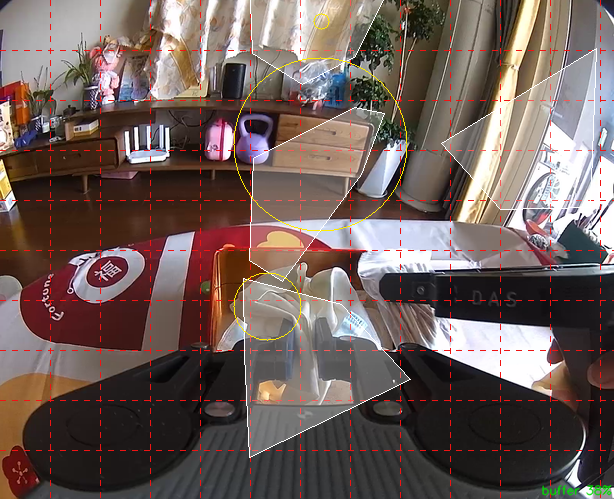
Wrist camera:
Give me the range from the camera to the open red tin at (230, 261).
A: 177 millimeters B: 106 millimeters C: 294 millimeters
C

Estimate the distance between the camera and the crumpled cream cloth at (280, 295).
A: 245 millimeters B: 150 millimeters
B

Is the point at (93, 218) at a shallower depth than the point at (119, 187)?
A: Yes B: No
A

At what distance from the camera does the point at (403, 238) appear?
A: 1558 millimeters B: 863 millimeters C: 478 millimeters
C

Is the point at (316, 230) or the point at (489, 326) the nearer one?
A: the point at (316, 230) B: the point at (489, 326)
B

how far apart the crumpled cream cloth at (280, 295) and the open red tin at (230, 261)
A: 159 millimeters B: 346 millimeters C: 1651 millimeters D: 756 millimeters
A

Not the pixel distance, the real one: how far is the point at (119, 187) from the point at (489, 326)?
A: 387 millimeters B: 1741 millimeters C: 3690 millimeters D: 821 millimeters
B

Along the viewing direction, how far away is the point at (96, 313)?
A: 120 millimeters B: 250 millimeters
B

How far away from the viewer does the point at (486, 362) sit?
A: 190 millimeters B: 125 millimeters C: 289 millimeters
C

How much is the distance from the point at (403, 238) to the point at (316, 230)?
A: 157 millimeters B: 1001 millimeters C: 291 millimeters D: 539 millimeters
A

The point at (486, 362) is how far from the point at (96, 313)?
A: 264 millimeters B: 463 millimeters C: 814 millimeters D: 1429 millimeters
B

